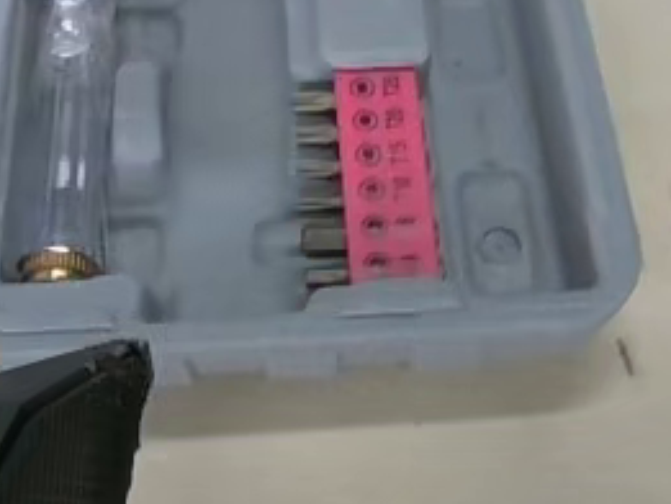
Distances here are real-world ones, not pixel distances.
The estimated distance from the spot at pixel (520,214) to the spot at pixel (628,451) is 4.9 cm.
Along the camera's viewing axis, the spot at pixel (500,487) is 17.3 cm out.
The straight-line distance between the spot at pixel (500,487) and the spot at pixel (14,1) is 13.5 cm.
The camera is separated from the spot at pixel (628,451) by 17.6 cm.
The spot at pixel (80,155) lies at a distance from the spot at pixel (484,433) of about 9.2 cm.
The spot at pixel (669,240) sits 19.7 cm from the camera.
